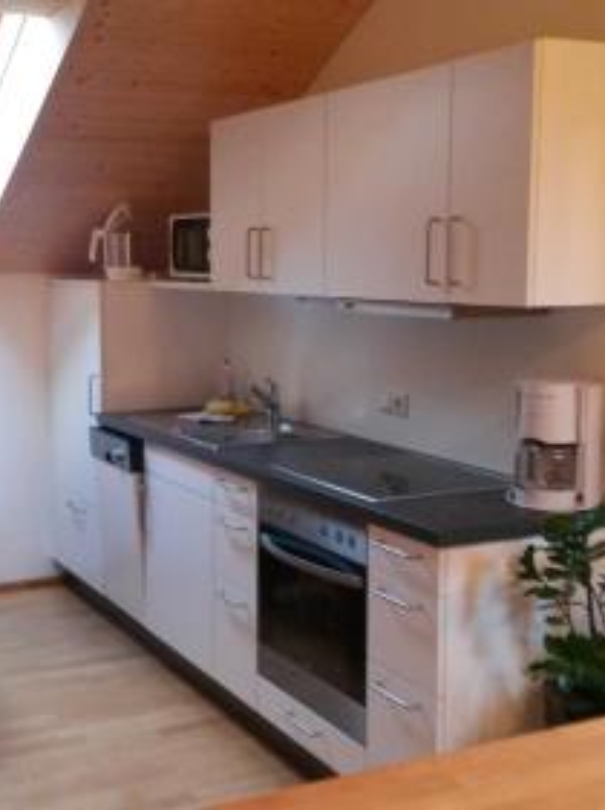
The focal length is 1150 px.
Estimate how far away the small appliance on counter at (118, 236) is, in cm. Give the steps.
Opposite edges: (120, 202), (134, 280)
Actual size ~ 34.7 cm
Size in the image = sqrt((134 - 120)**2 + (280 - 202)**2) = 79 px
Depth = focal length * actual size / size in the image = 1150 * 34.7 / 79 = 505.1 cm
